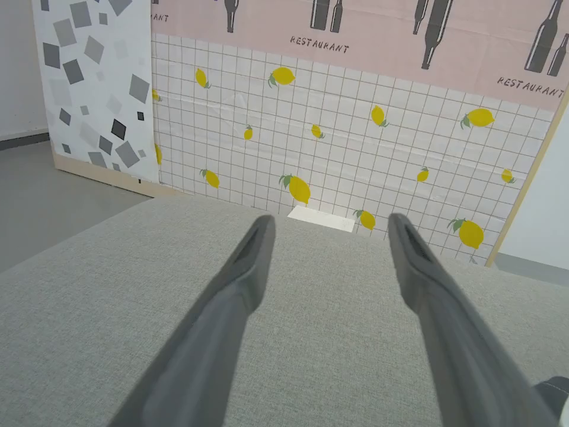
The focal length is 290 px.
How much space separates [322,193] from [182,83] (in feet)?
1.97

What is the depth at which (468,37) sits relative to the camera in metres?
0.68

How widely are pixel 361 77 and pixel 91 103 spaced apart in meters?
1.01

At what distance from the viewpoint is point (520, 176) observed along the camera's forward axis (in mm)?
761

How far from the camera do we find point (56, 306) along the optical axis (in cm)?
30.2

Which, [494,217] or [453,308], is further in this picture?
[494,217]

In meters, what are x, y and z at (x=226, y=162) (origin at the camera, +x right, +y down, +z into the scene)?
(-0.213, -0.188, 1.082)

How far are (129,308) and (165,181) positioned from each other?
3.243 ft

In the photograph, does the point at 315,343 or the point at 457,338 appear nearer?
the point at 457,338

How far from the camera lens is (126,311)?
11.85 inches

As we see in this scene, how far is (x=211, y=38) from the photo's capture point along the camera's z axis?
910mm

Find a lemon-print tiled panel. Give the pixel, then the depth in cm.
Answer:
(328, 137), 91.7 cm

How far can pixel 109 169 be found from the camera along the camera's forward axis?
50.24 inches

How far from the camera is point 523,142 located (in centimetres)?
72.6

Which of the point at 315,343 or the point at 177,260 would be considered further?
the point at 177,260

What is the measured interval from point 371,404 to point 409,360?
62 millimetres

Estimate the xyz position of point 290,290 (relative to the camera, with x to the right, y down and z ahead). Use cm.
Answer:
(0.7, 8.8, 34.1)

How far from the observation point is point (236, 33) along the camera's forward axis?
34.59 inches
